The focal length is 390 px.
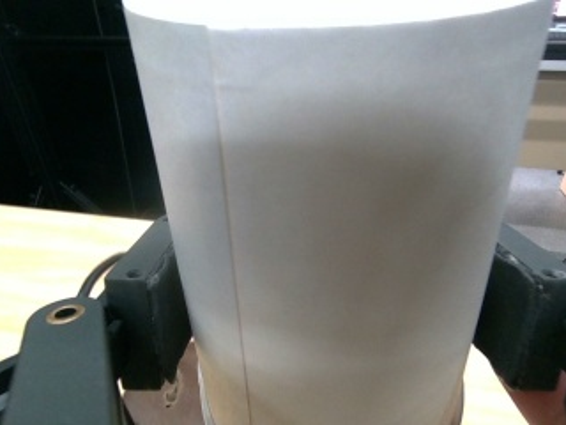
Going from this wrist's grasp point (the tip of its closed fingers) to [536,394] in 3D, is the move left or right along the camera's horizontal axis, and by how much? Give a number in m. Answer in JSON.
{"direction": "right", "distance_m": 0.038}

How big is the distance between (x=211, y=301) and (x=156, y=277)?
1.4 cm

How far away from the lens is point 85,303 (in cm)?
6.8

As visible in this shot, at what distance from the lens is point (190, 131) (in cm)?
4.9

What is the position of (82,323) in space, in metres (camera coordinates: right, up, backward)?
(-0.033, -0.018, -0.064)

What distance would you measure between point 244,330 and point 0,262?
0.531m

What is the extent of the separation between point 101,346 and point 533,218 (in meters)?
2.011

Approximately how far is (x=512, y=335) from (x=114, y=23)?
1.351 meters

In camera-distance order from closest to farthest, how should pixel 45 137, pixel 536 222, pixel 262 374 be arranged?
pixel 262 374 < pixel 45 137 < pixel 536 222

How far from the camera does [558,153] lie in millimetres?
1378

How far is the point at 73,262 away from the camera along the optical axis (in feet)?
1.537

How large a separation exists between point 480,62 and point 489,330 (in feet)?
0.200

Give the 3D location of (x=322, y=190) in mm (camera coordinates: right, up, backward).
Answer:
(5, 3, -46)

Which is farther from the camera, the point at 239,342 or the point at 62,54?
the point at 62,54

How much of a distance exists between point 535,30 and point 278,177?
35 mm

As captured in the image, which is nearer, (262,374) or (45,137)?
(262,374)

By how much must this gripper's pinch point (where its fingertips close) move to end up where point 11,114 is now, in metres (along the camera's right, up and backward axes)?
(-0.920, 0.337, -1.184)

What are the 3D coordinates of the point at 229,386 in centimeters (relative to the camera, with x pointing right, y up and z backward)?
(-1.0, -3.3, -7.3)

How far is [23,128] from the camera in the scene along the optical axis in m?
1.320

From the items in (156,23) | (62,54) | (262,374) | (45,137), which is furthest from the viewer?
(45,137)

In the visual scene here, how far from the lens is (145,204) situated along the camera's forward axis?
59.02 inches

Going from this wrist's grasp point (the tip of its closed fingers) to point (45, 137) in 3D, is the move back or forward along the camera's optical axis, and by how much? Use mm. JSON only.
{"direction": "forward", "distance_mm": 1264}

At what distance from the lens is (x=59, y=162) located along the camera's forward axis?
144.9cm

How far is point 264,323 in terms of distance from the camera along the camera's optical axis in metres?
0.060

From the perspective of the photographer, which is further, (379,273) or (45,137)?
(45,137)

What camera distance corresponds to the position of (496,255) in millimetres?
78

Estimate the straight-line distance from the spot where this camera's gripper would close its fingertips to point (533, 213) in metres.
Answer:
1.990
